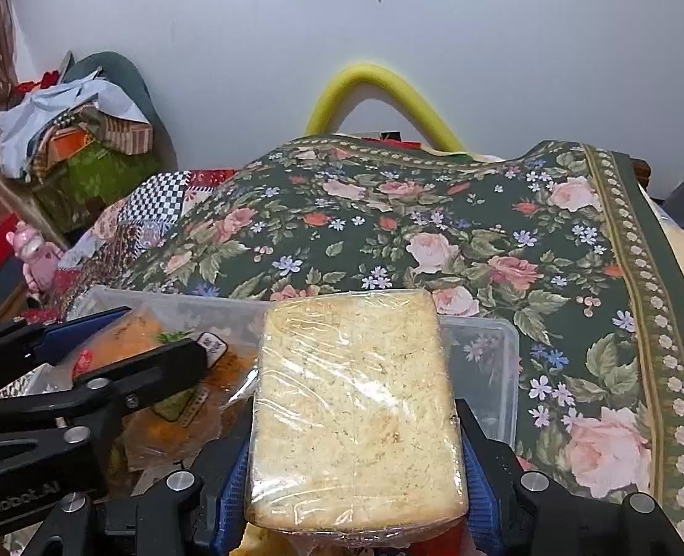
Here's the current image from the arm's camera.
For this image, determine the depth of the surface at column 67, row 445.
Roughly 6.7 cm.

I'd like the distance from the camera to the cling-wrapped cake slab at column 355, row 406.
It's about 9.5 cm away.

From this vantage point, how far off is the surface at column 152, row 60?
Depth: 123.0 cm.

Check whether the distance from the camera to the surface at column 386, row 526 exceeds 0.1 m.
no

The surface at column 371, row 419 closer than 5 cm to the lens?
no

